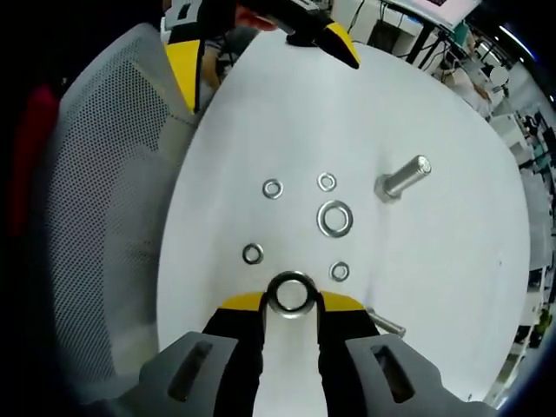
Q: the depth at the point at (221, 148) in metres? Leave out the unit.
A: 0.18
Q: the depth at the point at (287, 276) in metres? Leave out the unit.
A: 0.13
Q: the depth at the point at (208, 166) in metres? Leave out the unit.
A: 0.18
